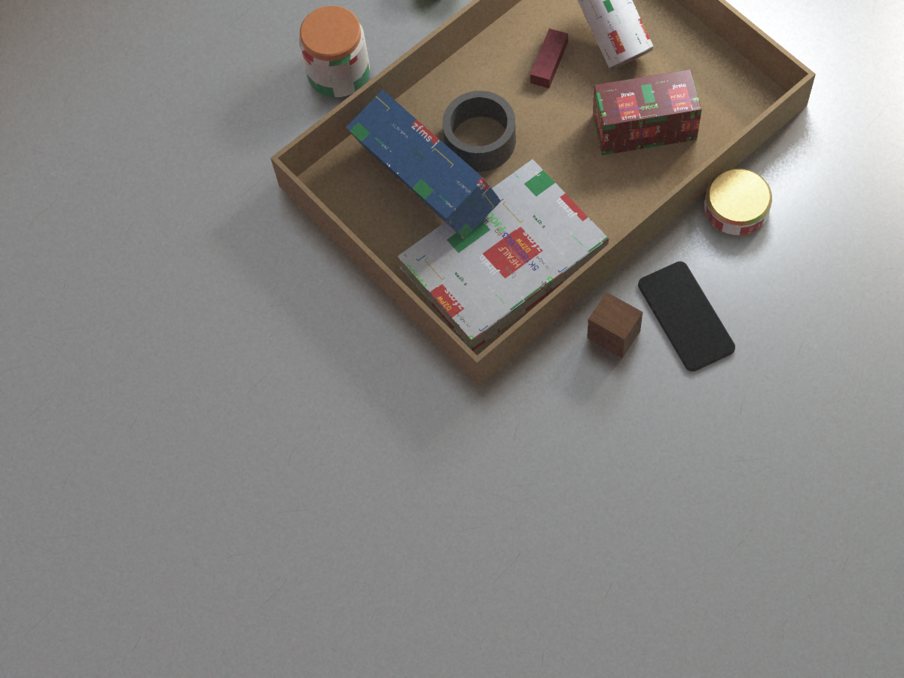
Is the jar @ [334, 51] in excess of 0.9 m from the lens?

yes

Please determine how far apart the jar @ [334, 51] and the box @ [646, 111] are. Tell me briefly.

The distance separating the jar @ [334, 51] and the box @ [646, 111] is roughly 0.42 m.

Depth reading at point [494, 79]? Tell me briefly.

The camera sees point [494, 79] at a depth of 2.21 m.

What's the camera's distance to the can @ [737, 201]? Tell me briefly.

Seen from the camera, the can @ [737, 201] lies at a depth of 2.07 m.

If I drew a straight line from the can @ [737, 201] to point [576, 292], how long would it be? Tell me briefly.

The 3D distance between the can @ [737, 201] and point [576, 292] comes to 0.24 m.

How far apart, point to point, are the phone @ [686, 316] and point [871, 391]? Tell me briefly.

The Euclidean distance from the phone @ [686, 316] to point [871, 391] measures 0.25 m.

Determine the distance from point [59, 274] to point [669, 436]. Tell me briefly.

Point [59, 274] and point [669, 436] are 0.83 m apart.

